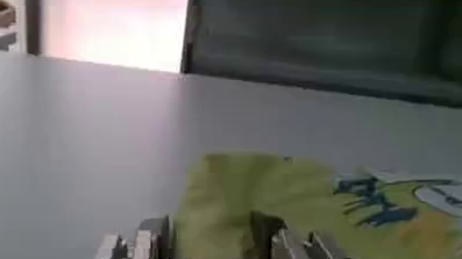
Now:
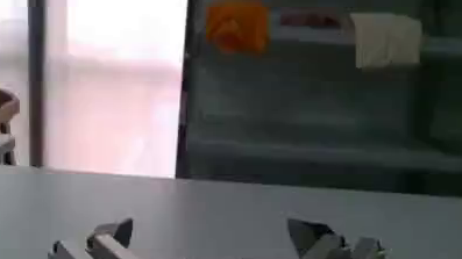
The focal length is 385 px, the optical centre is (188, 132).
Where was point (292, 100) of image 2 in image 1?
[304, 22]
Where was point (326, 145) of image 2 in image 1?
[337, 68]
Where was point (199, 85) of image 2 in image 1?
[208, 0]
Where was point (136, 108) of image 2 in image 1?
[139, 25]
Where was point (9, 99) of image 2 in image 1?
[5, 8]
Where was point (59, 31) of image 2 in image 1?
out of view
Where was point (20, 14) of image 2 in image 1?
out of view
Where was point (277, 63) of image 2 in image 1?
out of view
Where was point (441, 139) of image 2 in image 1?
[454, 70]
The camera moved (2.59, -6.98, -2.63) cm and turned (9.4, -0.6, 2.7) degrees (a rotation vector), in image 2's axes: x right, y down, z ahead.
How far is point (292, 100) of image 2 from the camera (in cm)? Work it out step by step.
In image 1: (304, 22)
Lens distortion: small
With the camera's turn undone = (304, 22) rotated by (-9.4, 0.6, -2.7) degrees = (301, 82)
Parallax in y = 82 - 100 = -18 px
Pixels from centre = 82 - 132 = -50 px
Depth = (focal length * move down - pixels from centre * move ahead) / parallax = (385 * (-6.98) - (-50) * (-2.63)) / (-18) = (-2687.3 - 131.5) / (-18) = -2818.8 / (-18) = 156.6 cm
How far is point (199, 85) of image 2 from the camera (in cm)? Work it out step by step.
In image 1: (208, 0)
Lens distortion: small
With the camera's turn undone = (208, 0) rotated by (-9.4, 0.6, -2.7) degrees = (207, 66)
Parallax in y = 66 - 85 = -19 px
Pixels from centre = 66 - 132 = -66 px
Depth = (focal length * move down - pixels from centre * move ahead) / parallax = (385 * (-6.98) - (-66) * (-2.63)) / (-19) = (-2687.3 - 173.58) / (-19) = -2860.88 / (-19) = 150.6 cm
